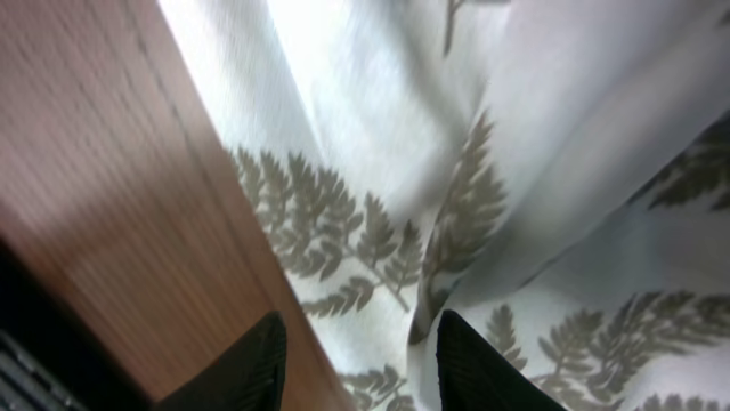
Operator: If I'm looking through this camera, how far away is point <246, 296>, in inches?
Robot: Roughly 6.0 in.
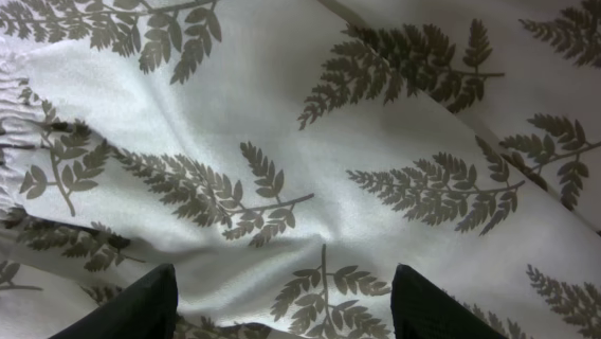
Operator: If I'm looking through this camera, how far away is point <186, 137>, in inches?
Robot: Roughly 5.9 in.
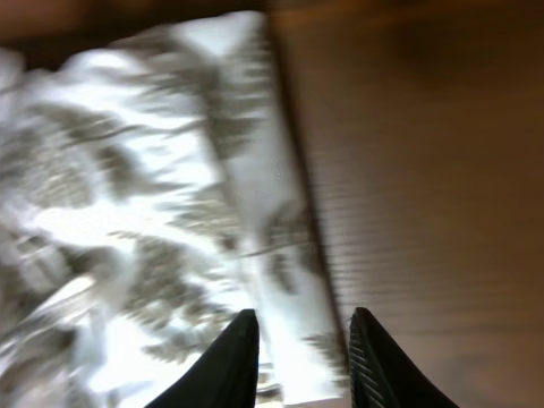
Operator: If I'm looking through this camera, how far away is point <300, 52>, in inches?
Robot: Roughly 6.5 in.
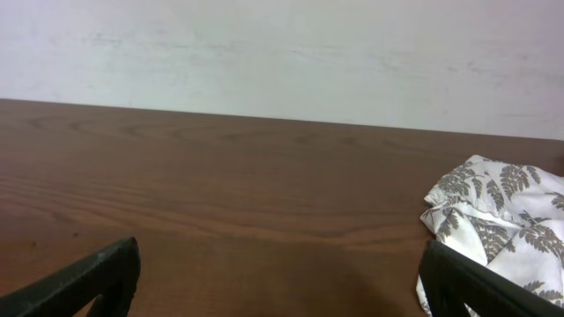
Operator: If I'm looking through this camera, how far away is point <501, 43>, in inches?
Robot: Roughly 19.7 in.
